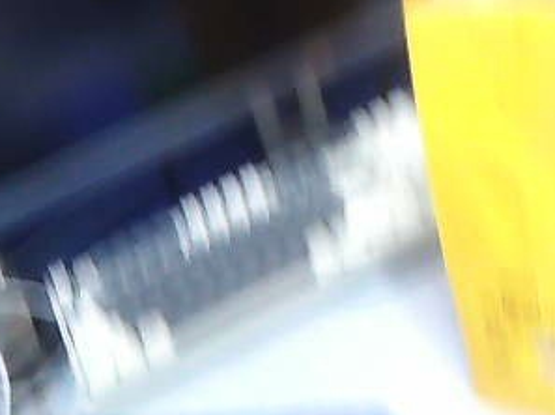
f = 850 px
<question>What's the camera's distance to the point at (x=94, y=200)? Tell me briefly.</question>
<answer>Seen from the camera, the point at (x=94, y=200) lies at a depth of 28.0 inches.</answer>
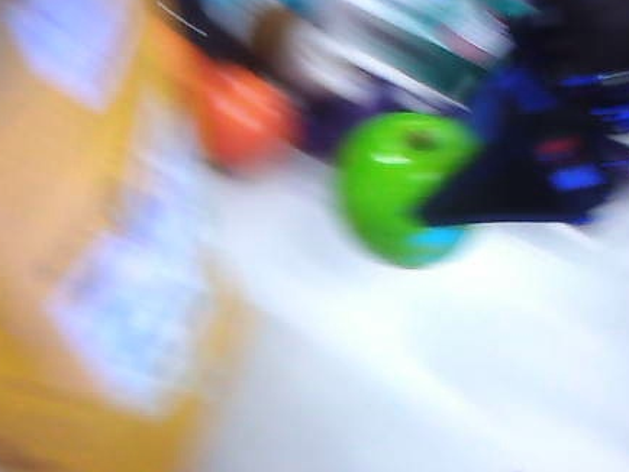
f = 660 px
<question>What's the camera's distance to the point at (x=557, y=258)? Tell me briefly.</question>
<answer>Seen from the camera, the point at (x=557, y=258) lies at a depth of 18.2 inches.</answer>
